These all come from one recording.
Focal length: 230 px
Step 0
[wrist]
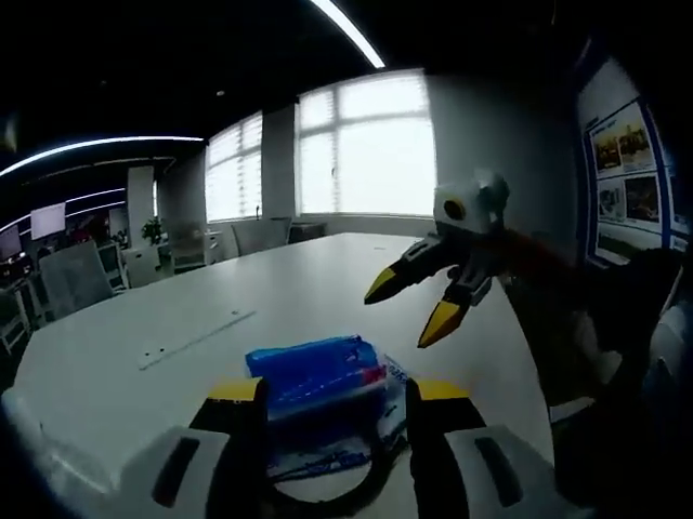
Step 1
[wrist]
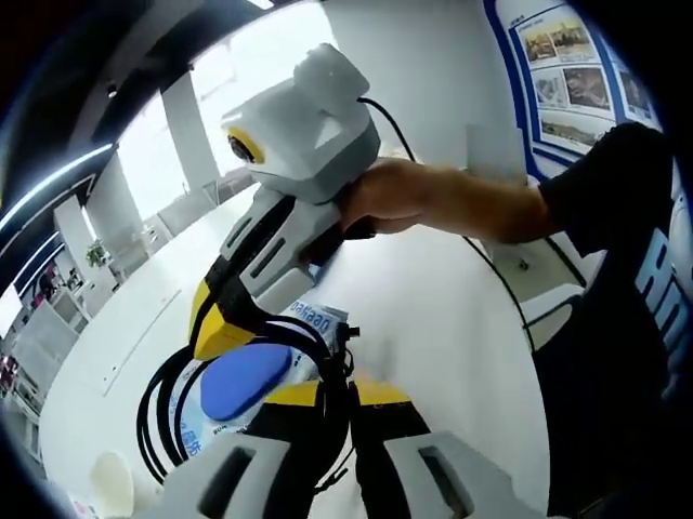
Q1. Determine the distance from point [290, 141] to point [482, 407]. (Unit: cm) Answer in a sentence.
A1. That's roughly 21.0 cm.

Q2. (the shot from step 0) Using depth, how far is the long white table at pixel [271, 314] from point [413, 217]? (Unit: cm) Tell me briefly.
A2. Somewhere around 207.1 cm.

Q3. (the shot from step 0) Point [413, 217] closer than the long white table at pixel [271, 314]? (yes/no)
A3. No

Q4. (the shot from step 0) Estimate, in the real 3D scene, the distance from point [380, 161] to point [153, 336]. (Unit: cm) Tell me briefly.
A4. 246.5 cm

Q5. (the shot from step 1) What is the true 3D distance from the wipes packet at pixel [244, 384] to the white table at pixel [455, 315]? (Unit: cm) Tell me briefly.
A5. Roughly 21.6 cm in a straight line.

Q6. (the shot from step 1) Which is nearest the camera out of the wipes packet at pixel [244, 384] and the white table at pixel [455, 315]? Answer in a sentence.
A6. The wipes packet is closest.

